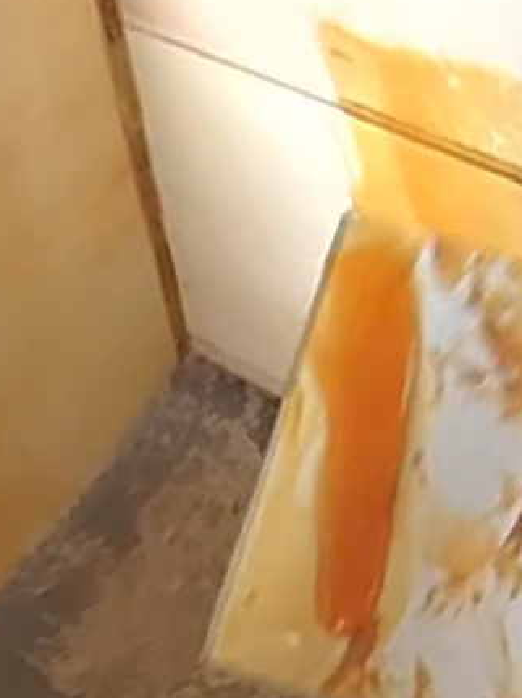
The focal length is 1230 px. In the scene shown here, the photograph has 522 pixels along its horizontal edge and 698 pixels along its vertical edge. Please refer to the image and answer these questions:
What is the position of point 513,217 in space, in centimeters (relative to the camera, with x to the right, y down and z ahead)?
(10.4, -5.5, 50.4)

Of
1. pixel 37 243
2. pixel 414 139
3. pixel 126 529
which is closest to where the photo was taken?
pixel 414 139

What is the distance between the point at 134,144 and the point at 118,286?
8.4 centimetres

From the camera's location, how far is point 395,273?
39.6 cm

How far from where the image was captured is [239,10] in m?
0.52

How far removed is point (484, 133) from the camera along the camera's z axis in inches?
18.99

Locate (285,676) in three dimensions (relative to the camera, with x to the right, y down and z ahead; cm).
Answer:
(0.7, 9.6, 36.6)

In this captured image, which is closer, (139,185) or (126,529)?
(139,185)

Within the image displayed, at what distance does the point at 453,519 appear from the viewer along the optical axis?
375 millimetres

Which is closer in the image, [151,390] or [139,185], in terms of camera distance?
[139,185]

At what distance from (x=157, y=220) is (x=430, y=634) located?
14.05 inches

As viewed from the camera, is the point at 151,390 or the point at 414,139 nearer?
the point at 414,139

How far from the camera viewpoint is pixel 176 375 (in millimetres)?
762

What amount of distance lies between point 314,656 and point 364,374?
88 mm

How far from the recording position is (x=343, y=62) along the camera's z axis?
0.50 meters

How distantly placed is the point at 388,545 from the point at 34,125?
27.4 cm

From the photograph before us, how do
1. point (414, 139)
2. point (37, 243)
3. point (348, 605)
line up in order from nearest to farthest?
point (348, 605) → point (414, 139) → point (37, 243)

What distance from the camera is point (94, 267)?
2.087 ft

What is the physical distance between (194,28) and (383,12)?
10.7cm

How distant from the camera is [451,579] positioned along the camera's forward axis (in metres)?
0.37

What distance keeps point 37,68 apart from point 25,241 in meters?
0.08

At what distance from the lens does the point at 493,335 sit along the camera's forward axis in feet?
1.27

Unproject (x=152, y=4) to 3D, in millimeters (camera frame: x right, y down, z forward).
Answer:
(-48, -152, 545)
